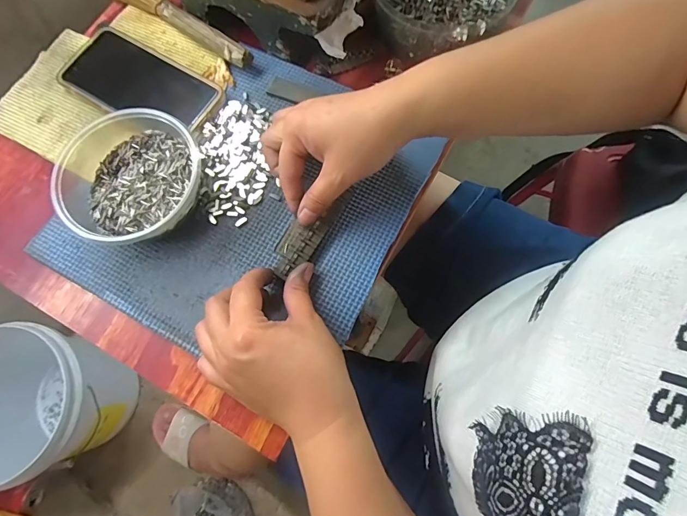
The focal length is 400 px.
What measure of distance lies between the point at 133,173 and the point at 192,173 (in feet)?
0.184

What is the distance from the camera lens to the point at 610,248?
0.693 ft

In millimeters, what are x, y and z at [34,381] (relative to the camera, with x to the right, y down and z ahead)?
(-735, 292, 961)

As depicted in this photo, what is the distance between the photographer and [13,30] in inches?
20.14

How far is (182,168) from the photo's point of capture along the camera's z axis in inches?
13.17

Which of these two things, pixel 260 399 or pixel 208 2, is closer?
pixel 260 399

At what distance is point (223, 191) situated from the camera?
355 mm

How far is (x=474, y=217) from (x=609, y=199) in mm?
299

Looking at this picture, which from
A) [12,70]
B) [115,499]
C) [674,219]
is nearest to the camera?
[674,219]

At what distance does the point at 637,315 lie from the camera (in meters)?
0.184

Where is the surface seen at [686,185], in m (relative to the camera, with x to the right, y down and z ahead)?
(0.448, -0.095, 0.528)

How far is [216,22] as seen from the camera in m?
0.402

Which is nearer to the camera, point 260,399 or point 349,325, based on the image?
point 260,399

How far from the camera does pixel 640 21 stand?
0.819 feet

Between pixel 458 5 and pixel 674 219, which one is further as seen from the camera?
pixel 458 5

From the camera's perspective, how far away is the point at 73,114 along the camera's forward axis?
0.390 metres

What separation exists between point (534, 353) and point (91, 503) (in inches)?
41.57

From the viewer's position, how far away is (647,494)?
15.0 centimetres

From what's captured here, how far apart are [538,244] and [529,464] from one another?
1.039ft

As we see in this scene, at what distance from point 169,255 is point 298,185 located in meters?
0.128

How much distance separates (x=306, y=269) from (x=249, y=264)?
0.053 meters

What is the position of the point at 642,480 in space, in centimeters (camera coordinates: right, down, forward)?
(11.4, 8.5, 15.4)

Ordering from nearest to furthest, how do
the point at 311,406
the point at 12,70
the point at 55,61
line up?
the point at 311,406
the point at 55,61
the point at 12,70
